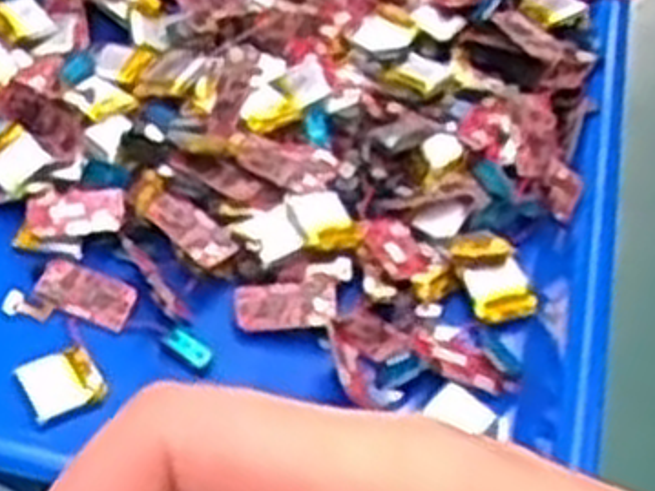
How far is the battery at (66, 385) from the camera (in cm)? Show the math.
Opposite edges: (26, 399), (99, 367)
Physical span ≈ 2.3 cm
Span in the image = √((99 − 26)² + (399 − 367)²) = 80 px
Focal length ≈ 1430 px
Depth = focal length × physical span ÷ span in the image = 1430 × 2.3 ÷ 80 = 41.1 cm
